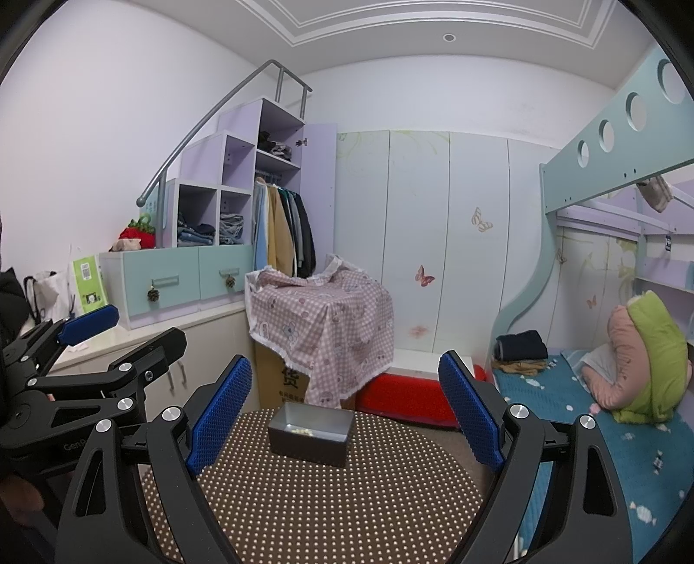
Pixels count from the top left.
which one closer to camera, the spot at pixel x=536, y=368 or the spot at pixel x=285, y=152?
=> spot at pixel x=536, y=368
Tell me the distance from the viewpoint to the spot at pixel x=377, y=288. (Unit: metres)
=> 1.53
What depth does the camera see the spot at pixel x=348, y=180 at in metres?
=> 1.74
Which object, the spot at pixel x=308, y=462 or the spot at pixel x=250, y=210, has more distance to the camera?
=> spot at pixel x=250, y=210
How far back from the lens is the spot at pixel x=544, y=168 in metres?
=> 1.17
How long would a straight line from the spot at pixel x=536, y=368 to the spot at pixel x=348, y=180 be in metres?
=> 1.69
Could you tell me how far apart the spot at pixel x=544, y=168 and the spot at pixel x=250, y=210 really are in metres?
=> 1.78
